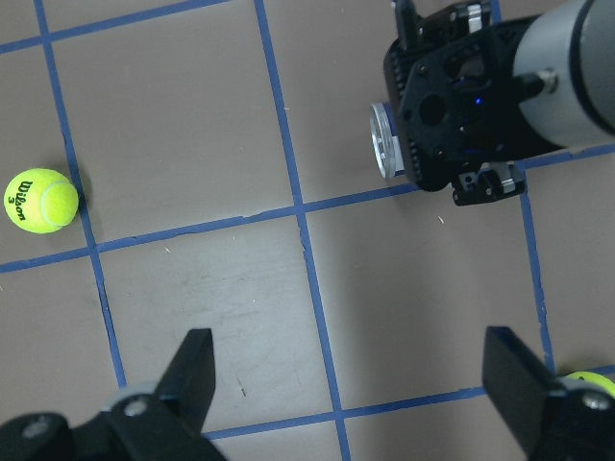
what depth is the surface at (138, 402) at
Roughly is fine. About 10 cm
Tell me the distance from the viewpoint to the surface at (282, 238). Roughly is fine. About 49 cm
Of the surface at (151, 414) and the surface at (558, 373), which has the smaller depth? The surface at (151, 414)
What's the z-distance of the surface at (497, 322) from the camera? Roughly is fine. About 49 cm
Determine whether the surface at (135, 312) is located at a distance greater than 100 cm from the camera. No
